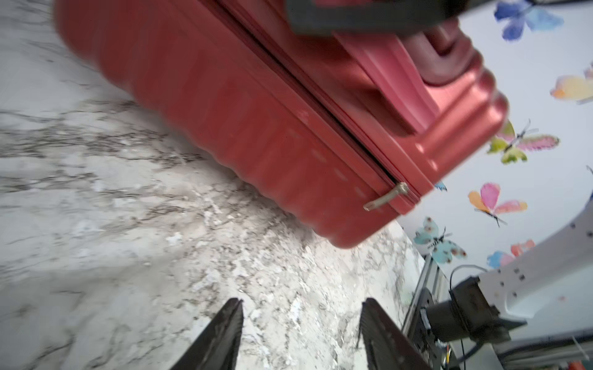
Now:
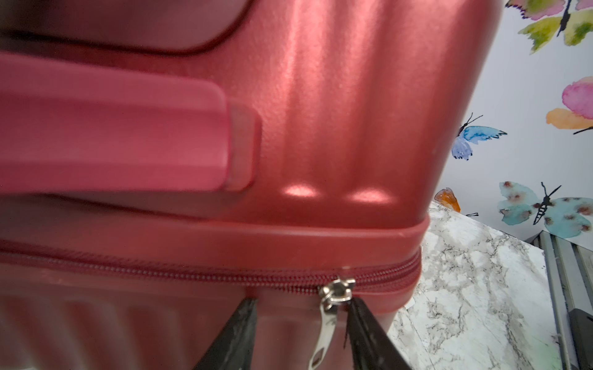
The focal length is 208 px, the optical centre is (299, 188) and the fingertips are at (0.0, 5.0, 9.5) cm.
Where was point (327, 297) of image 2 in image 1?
[400, 185]
